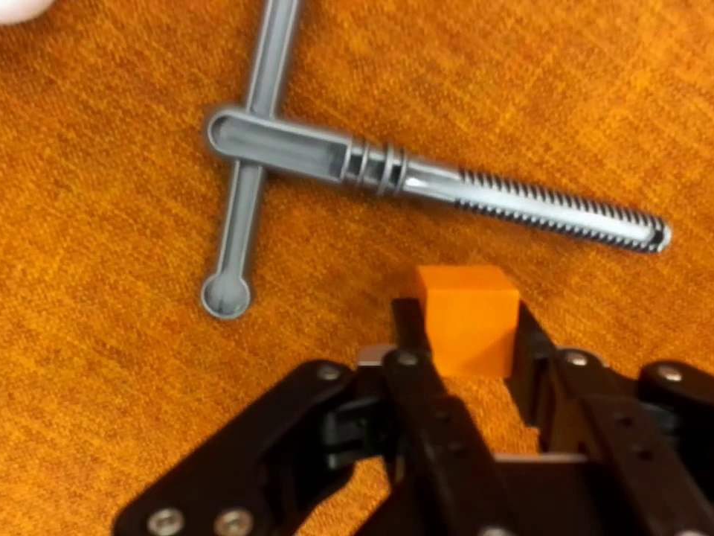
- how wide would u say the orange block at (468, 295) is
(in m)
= 0.026
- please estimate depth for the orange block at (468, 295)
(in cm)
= 14.8
